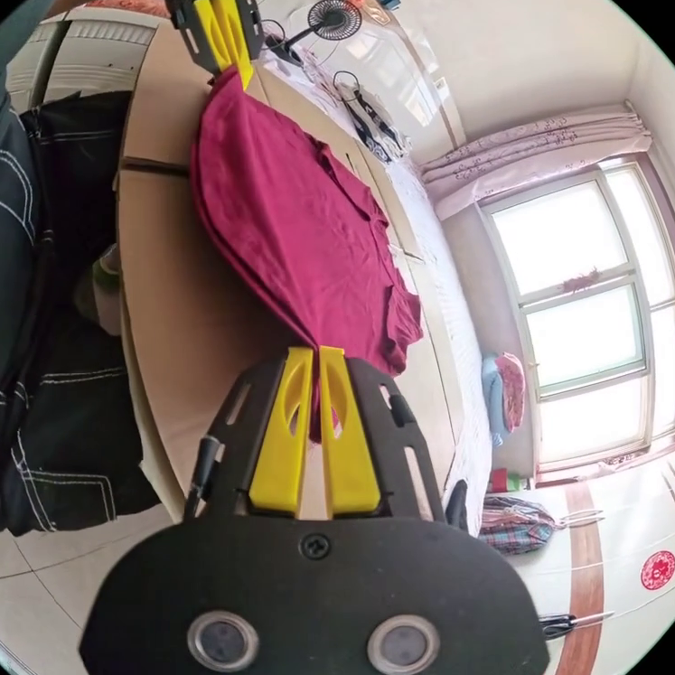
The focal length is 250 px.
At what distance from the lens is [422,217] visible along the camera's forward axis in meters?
1.643

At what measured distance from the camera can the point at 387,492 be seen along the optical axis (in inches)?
2.36

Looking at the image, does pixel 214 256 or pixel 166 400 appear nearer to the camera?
pixel 166 400

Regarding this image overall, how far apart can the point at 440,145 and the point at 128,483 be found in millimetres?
2952

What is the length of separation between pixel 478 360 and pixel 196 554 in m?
2.400

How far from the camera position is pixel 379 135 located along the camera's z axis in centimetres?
102.6

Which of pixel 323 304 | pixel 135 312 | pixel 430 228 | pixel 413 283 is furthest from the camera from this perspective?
pixel 430 228

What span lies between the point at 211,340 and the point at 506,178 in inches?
112.77

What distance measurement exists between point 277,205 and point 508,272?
287.8 centimetres

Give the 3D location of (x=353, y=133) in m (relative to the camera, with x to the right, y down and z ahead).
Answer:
(0.095, -0.943, 0.961)

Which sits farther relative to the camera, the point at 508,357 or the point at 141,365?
the point at 508,357

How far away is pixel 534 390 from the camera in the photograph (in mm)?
2325

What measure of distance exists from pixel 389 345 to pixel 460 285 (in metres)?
2.196

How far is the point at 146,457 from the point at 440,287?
152.6cm

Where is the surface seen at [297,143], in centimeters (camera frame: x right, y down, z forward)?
(-7.4, -40.6, 43.7)

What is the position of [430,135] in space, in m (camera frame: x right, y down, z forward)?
(0.876, -1.819, 1.802)

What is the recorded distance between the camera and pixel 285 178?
0.368 metres

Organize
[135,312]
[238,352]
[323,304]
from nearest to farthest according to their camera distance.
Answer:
[135,312] → [238,352] → [323,304]

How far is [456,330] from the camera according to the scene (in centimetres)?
150.7

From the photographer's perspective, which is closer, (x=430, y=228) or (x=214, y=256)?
(x=214, y=256)

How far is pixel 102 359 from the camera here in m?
0.171

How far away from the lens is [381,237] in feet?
2.239

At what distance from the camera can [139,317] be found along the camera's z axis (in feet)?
0.566
